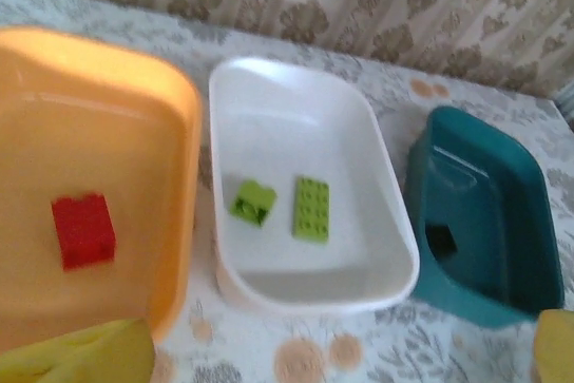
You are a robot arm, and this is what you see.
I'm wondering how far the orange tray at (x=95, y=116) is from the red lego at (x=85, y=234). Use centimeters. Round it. 13 cm or so.
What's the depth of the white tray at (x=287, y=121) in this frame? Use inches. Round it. Roughly 18 in from the viewpoint.
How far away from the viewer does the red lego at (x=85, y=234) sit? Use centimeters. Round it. It's about 27 cm away.
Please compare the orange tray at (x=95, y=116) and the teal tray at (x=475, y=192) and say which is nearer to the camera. The orange tray.
